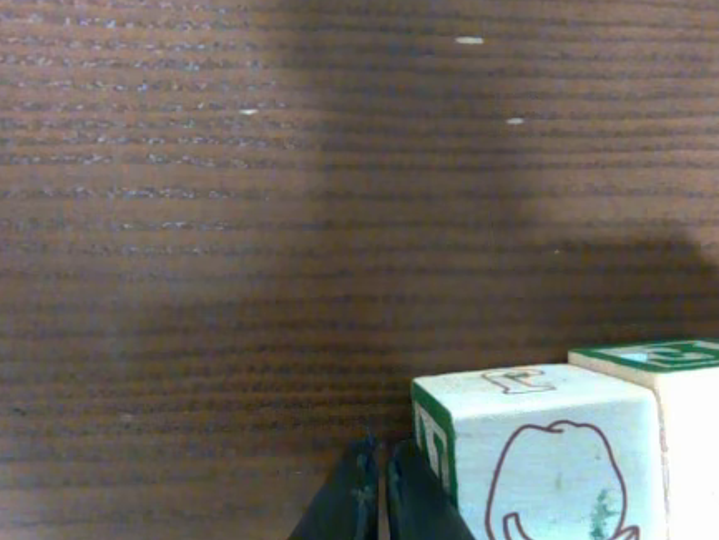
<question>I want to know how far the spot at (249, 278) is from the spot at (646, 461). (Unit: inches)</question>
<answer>about 2.8 inches</answer>
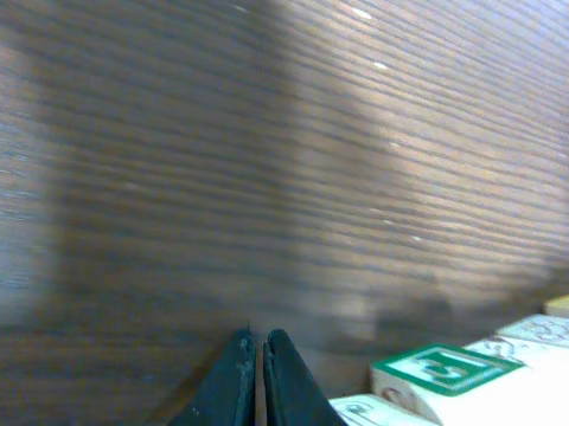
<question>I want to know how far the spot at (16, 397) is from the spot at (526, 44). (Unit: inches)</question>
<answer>about 8.5 inches</answer>
